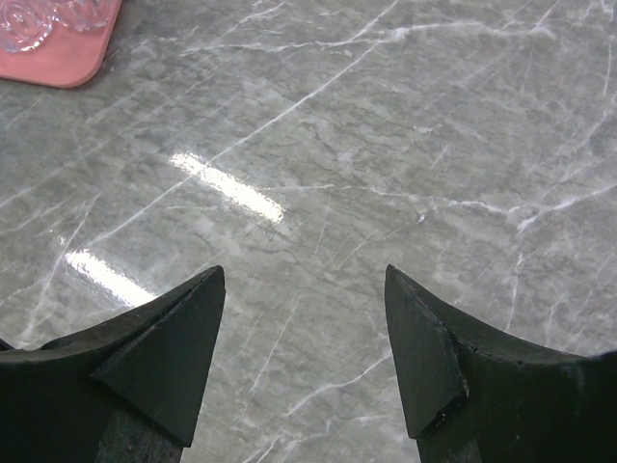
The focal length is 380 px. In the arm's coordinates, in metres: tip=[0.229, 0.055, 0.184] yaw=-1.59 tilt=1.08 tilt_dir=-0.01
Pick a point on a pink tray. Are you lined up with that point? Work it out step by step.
Pink tray: pixel (67, 60)
Going straight down, the gripper lands at: (317, 294)
Gap right in the image ≈ -0.242 m
Gap up in the image ≈ 0.224 m
Image right, in the arm's axes = (cos(yaw), sin(yaw)) = (cos(-1.59), sin(-1.59)) = (-0.019, -1.000)
Image up, in the arm's axes = (-sin(yaw), cos(yaw)) = (1.000, -0.019)
Move = gap right · image right + gap up · image up = -0.242 · (-0.019, -1.000) + 0.224 · (1.000, -0.019) = (0.229, 0.238) m
Goal = tip + move = (0.229, 0.055) + (0.229, 0.238) = (0.458, 0.293) m
Distance to move = √(0.229² + 0.238²) = 0.330 m
Lined up (within 0.02 m)? 0.330 ≥ 0.02, so no
